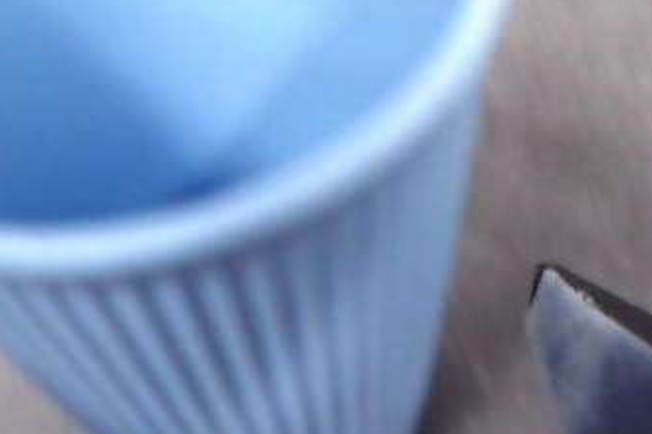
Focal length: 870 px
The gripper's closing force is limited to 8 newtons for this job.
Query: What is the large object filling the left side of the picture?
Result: It is a blue cup-like container with a smooth rim and vertical ridges on its outside.
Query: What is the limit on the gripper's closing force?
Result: 8 newtons
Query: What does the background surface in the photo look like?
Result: It is a blurry, plain grey-brown surface.
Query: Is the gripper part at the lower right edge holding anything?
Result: No, the visible gripper tip doesn't appear to be holding anything.
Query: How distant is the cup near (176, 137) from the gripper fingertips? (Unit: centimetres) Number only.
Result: 3.9
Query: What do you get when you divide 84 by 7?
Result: Dividing 84 by 7 gives 12.
